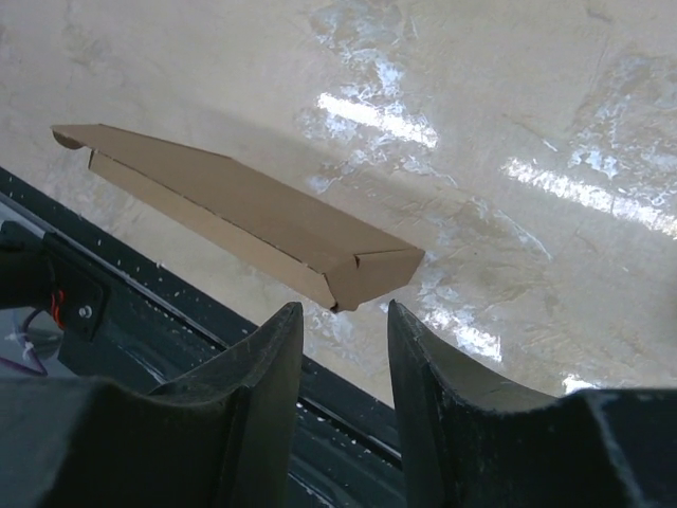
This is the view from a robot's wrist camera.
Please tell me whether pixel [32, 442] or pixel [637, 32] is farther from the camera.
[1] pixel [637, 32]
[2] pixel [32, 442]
1

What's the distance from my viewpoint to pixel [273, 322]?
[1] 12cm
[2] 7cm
1

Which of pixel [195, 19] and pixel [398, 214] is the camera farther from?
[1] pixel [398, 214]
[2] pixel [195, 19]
2

